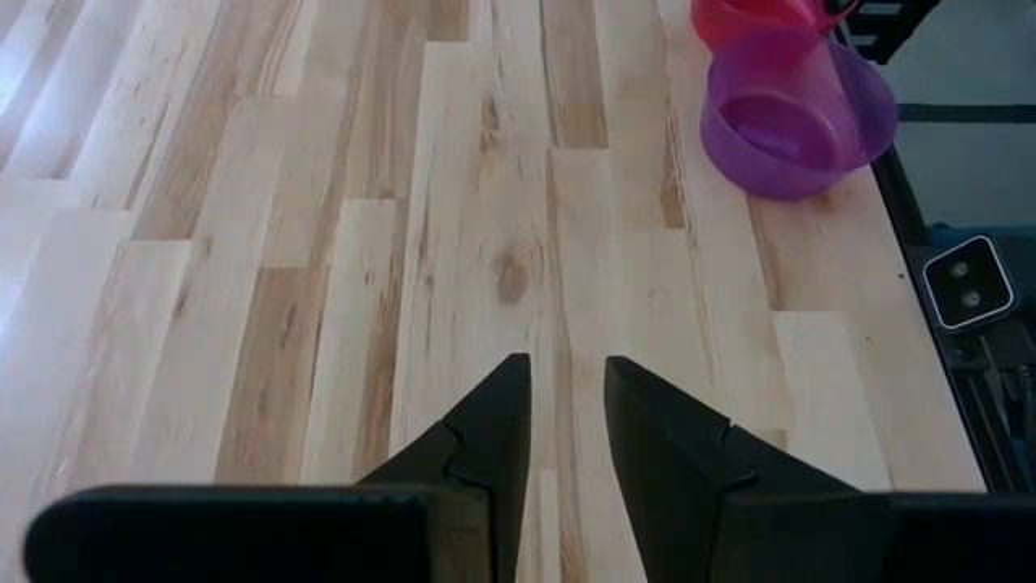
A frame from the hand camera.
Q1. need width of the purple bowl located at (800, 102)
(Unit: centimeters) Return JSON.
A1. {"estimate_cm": 11.8}

